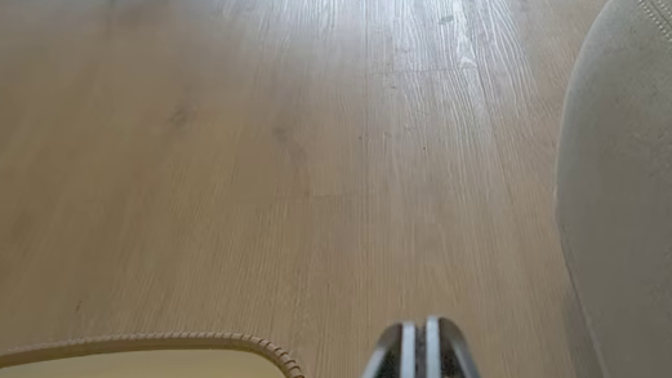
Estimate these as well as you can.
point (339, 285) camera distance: 71 centimetres.
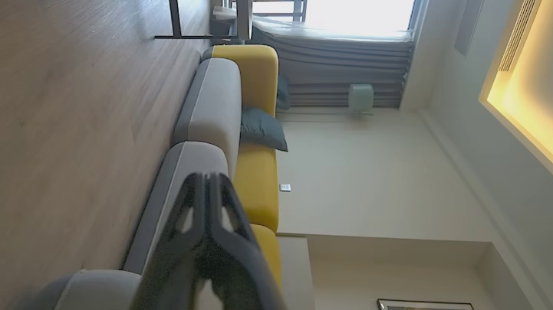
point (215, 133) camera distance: 207 centimetres.
